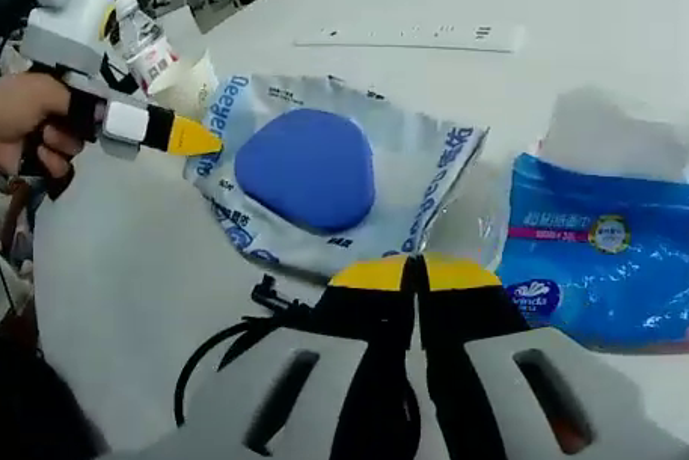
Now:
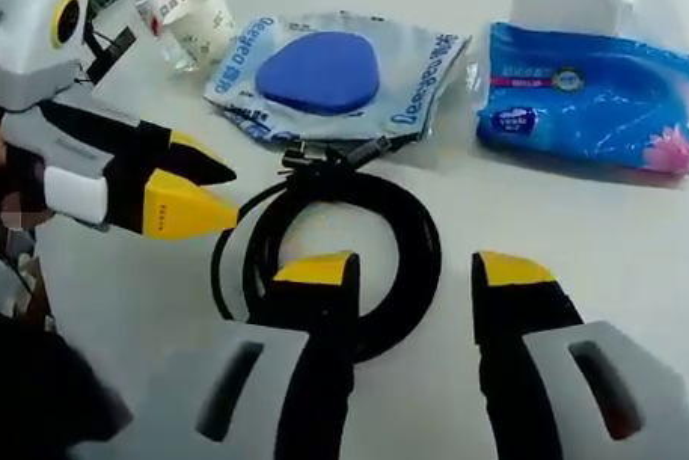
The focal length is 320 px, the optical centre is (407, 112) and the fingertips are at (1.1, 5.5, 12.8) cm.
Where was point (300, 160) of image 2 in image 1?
[271, 300]
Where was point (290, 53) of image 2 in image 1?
[271, 135]
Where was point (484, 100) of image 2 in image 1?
[497, 255]
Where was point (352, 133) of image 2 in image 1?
[335, 269]
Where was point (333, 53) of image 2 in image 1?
[320, 143]
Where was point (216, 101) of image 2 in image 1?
[198, 186]
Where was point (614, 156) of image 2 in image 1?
[652, 333]
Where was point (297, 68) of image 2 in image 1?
[278, 160]
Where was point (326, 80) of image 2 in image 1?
[310, 183]
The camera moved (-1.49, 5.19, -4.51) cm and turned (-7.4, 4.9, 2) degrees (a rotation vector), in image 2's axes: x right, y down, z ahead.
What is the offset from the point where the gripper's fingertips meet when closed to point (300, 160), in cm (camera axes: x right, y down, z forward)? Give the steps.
In image 1: (271, 300)
Lens distortion: too large to triangulate
Depth by eye ≈ 18.4 cm
Right of the camera ≈ -6.5 cm
Down from the camera ≈ 2.9 cm
Offset = (right, down, depth) − fingertips = (-6.5, 2.9, 18.4) − (1.1, 5.5, 12.8) = (-7.6, -2.6, 5.6) cm
Would the fingertips close on that exact spot? no
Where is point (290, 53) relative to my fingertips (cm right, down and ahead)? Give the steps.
In image 1: (271, 135)
Lens distortion: too large to triangulate
Depth by eye ≈ 26.3 cm
Right of the camera ≈ -10.3 cm
Down from the camera ≈ -5.1 cm
Offset = (right, down, depth) − fingertips = (-10.3, -5.1, 26.3) − (1.1, 5.5, 12.8) = (-11.4, -10.6, 13.5) cm
Would the fingertips close on that exact spot? no
